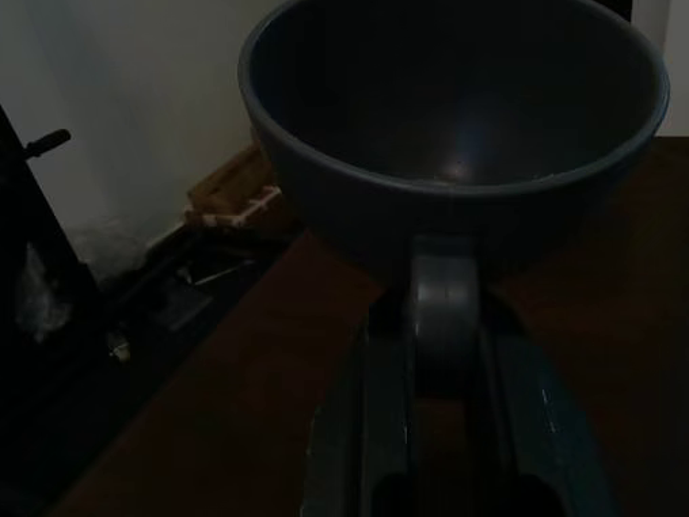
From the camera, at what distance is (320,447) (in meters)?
0.074

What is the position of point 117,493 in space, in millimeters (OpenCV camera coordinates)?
(-99, 102, 249)

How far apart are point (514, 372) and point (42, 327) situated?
1.310 meters

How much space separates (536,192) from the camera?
85 mm

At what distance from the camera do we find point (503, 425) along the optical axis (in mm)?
72

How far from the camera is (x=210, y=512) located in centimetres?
23.2

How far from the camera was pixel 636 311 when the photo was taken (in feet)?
0.913

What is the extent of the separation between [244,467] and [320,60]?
0.181 metres

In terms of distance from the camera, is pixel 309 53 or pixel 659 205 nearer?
pixel 309 53

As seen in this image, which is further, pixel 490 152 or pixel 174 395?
pixel 174 395

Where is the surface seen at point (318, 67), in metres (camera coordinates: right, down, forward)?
(-0.007, -0.050, 0.142)

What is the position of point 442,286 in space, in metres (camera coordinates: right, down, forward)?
(0.016, 0.005, 0.089)

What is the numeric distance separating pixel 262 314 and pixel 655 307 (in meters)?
0.221

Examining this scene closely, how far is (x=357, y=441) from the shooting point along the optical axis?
0.073 metres

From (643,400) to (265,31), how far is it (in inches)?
8.48

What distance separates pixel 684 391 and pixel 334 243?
201mm

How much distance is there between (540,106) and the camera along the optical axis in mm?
148

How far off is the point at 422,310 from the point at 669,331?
0.228 meters

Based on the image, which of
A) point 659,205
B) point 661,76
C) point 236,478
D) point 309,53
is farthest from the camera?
point 659,205

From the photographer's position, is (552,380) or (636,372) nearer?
(552,380)

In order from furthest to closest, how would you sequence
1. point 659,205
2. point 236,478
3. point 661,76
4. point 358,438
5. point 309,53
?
point 659,205 > point 236,478 > point 309,53 > point 661,76 > point 358,438

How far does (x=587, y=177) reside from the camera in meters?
0.086

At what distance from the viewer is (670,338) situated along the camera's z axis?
0.848 feet
